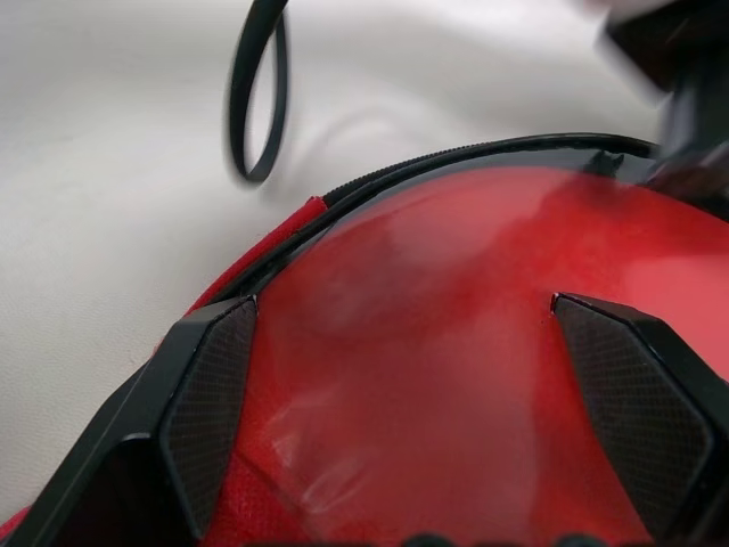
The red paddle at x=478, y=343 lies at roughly 10.1 centimeters from the camera.
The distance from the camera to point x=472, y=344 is 10.1 centimeters.
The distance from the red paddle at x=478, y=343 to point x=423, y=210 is 3.9 centimeters.
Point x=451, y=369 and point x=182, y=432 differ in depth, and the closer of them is point x=182, y=432.
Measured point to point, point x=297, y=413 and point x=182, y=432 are 3.0 centimeters apart.
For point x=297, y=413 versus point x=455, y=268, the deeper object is point x=455, y=268.
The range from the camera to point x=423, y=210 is 11.9 centimeters.
